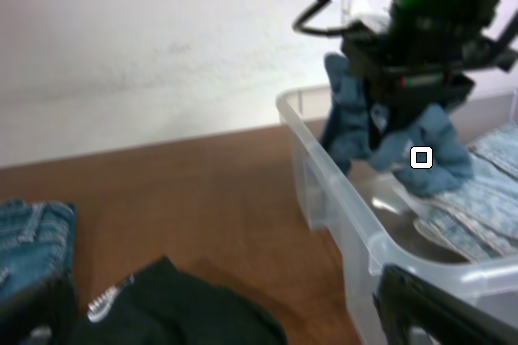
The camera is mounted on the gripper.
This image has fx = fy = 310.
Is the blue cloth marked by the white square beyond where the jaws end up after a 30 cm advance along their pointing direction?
no
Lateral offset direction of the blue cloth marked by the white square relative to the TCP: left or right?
right
